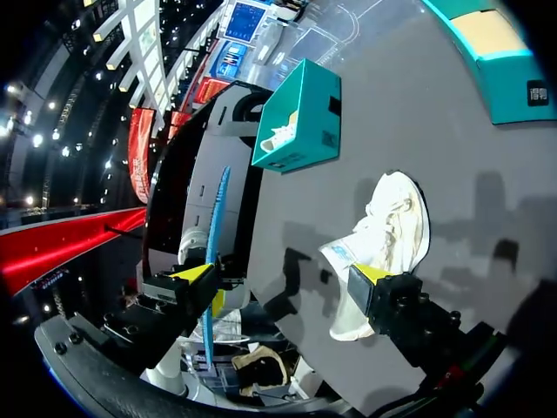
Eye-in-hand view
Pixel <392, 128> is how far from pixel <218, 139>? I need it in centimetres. 262.2
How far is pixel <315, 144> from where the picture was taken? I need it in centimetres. 44.3
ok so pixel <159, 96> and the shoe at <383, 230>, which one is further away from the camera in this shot pixel <159, 96>
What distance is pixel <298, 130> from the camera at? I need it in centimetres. 42.0
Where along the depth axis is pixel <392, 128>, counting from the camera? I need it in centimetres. 31.5
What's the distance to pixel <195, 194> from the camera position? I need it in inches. 95.1
